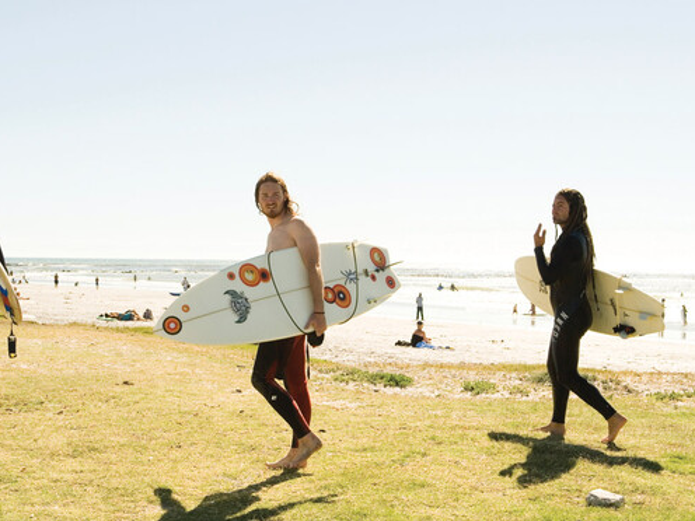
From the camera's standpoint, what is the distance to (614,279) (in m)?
6.78

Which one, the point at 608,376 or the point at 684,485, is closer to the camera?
the point at 684,485

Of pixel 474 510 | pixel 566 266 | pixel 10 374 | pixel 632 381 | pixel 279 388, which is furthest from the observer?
pixel 632 381

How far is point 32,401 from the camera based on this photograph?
774cm

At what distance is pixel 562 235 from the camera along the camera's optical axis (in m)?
6.35

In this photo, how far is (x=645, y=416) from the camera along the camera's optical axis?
25.9 feet

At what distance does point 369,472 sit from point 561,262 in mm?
2657

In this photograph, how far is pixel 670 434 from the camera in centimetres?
688

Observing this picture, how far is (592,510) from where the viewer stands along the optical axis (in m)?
4.31

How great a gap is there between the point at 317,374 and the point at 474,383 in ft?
8.89

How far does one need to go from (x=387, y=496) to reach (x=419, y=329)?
22890mm

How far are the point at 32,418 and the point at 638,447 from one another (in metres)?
6.08

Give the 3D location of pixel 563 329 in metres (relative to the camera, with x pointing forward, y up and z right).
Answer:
(6.26, -0.65, 2.03)

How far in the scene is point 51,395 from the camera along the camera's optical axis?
8.00m

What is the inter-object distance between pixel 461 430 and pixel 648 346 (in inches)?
1082

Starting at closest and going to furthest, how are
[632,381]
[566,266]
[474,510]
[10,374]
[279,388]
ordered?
[474,510], [279,388], [566,266], [10,374], [632,381]

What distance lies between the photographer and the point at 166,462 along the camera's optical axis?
5.51 m

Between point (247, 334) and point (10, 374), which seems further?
point (10, 374)

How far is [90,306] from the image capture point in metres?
47.9

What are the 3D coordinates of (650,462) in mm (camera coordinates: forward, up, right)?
(5611, -1697, 2539)

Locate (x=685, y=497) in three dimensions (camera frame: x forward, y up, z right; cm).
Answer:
(467, -165, 235)

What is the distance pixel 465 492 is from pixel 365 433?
6.59ft

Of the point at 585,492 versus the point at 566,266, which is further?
the point at 566,266
